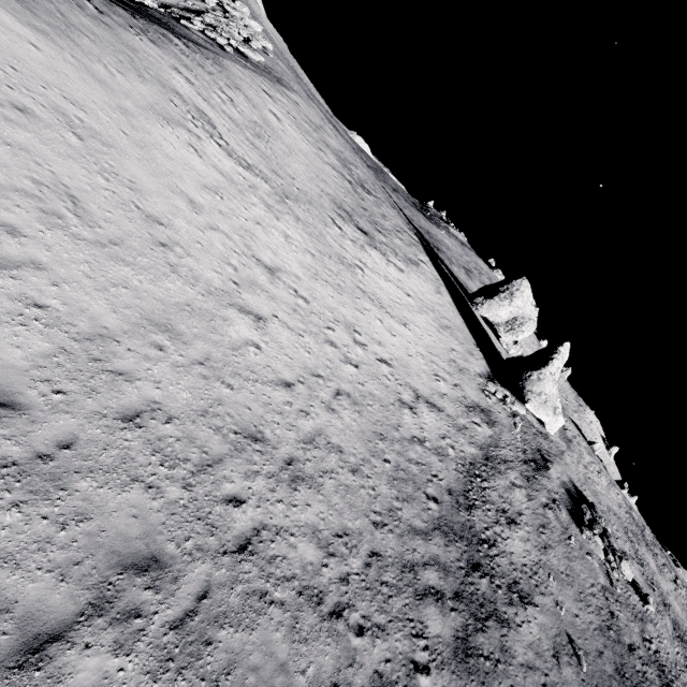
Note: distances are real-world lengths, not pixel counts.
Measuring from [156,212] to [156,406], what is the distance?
6.93m

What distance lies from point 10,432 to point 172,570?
157 inches

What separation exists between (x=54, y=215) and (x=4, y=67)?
4.80 metres

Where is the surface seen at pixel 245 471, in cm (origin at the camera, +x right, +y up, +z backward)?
(-272, -355, -951)

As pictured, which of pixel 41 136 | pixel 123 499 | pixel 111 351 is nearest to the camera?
pixel 123 499

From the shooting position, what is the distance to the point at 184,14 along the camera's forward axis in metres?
28.5

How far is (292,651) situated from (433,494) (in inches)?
357

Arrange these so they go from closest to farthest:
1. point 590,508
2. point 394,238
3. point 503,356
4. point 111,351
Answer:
point 111,351 < point 590,508 < point 394,238 < point 503,356

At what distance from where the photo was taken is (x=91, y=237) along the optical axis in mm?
9297

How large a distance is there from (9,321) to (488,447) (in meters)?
22.5

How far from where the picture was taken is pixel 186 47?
1912 cm

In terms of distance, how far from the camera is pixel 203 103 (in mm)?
17062

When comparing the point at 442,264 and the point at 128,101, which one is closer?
the point at 128,101

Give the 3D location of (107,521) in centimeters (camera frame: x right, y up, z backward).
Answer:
(-450, -339, -656)

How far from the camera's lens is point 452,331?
94.6 feet

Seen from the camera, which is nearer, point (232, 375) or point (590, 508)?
point (232, 375)

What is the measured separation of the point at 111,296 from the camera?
9000 millimetres

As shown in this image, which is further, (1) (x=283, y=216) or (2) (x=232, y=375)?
(1) (x=283, y=216)

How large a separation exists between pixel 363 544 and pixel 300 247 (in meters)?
13.8

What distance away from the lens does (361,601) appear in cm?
995

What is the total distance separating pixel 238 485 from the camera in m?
9.15

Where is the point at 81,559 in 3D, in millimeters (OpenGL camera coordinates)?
(-4566, -3763, -5977)

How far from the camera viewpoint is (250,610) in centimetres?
768
